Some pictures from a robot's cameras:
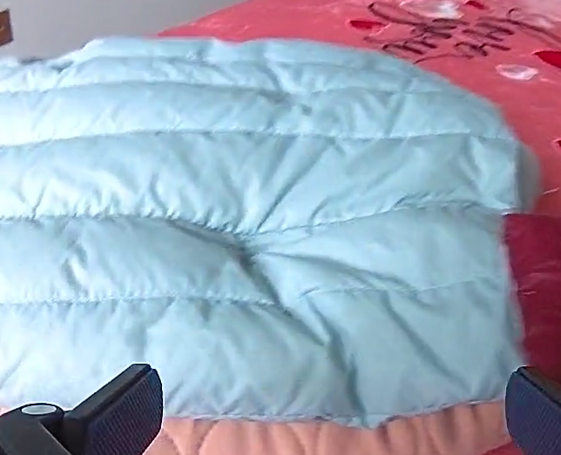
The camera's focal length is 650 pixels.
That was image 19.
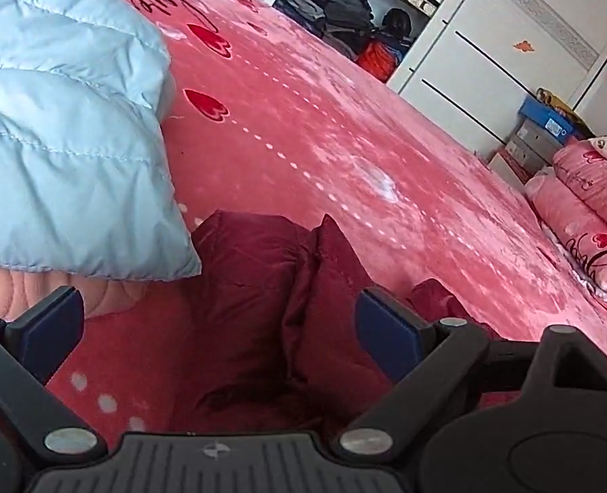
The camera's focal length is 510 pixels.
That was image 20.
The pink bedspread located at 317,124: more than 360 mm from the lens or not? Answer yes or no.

Yes

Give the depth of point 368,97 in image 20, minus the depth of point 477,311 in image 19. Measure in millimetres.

797 mm

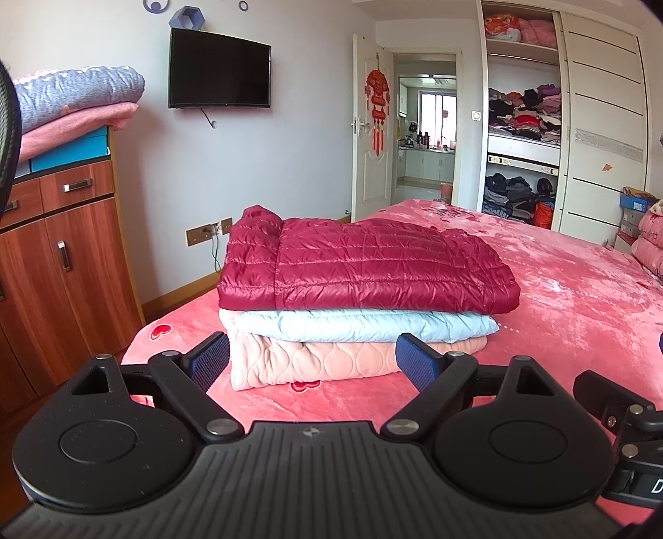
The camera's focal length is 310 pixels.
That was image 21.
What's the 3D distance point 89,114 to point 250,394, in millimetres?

908 mm

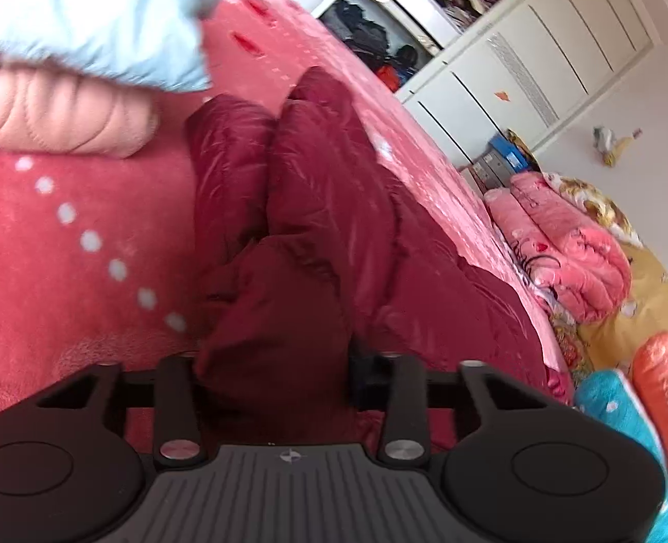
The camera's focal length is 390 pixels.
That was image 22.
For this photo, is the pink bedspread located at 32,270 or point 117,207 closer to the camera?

The pink bedspread located at 32,270

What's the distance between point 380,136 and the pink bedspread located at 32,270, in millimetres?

599 mm

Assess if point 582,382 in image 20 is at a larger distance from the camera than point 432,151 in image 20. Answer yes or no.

No

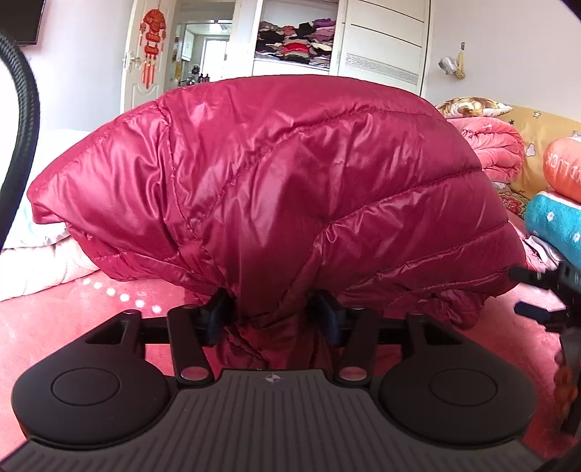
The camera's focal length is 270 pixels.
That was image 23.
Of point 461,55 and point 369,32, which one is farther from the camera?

Point 369,32

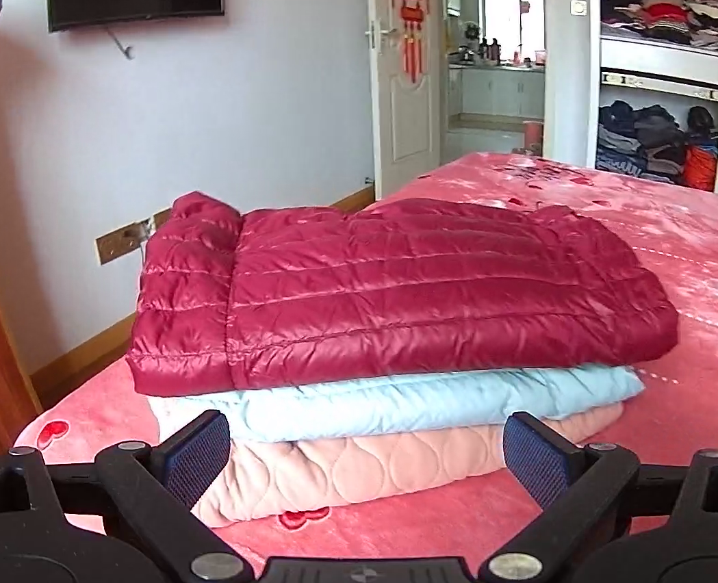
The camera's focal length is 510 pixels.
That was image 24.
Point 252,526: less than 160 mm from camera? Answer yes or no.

No

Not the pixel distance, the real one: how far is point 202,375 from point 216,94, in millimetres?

1572 mm

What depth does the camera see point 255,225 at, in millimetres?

476 mm

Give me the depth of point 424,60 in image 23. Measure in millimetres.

1733 mm

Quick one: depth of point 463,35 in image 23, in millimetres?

1232 mm

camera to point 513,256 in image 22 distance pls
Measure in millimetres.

1179 mm

